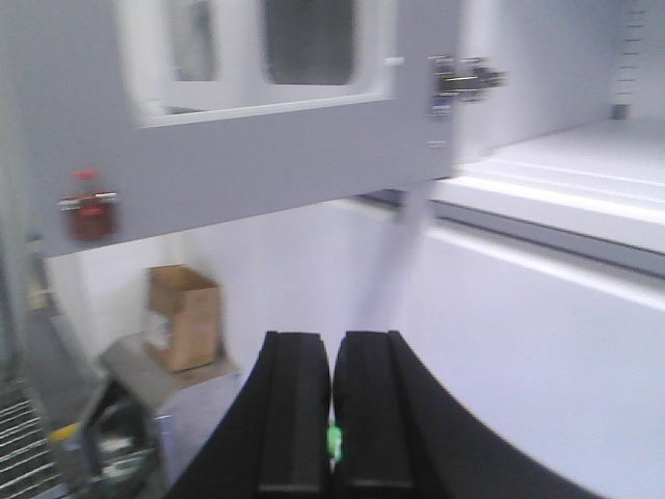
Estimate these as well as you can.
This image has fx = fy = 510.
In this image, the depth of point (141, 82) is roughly 404 millimeters.
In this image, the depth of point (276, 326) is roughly 981 millimeters.
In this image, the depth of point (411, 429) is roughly 82 millimeters.
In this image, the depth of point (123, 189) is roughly 417 millimeters.
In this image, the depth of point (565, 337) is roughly 482 millimeters.
